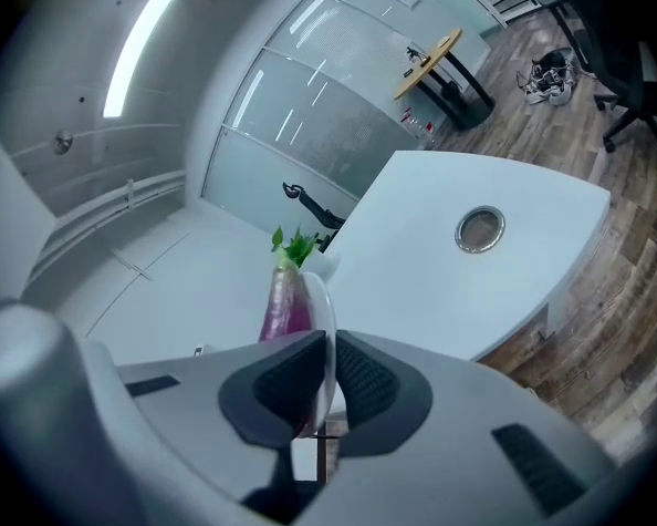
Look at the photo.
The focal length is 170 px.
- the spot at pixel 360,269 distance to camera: 0.4 m
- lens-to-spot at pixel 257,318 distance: 1.7 m
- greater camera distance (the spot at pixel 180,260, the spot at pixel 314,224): the spot at pixel 314,224
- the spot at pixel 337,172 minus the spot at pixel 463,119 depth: 0.9 m
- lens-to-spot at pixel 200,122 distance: 1.5 m
